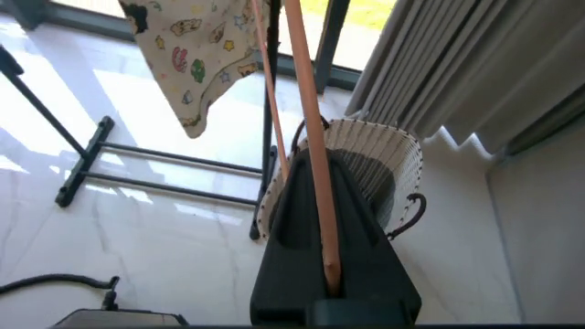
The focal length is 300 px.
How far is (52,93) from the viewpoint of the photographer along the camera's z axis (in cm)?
131.2

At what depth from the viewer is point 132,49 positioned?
148.1cm

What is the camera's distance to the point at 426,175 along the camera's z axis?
1491 millimetres

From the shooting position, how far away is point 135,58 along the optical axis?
146.5cm
